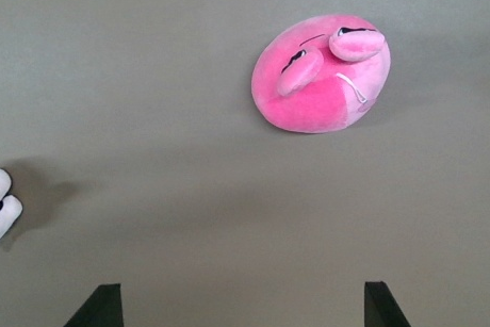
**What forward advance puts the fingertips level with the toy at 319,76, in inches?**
The along-axis distance from the fingertips to the toy at 319,76 works out to 13.3 in.

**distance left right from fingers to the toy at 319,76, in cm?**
The off-center distance of the toy at 319,76 from the gripper centerline is 7.1 cm right.

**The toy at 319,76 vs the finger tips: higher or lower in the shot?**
The toy at 319,76 is higher in the shot.

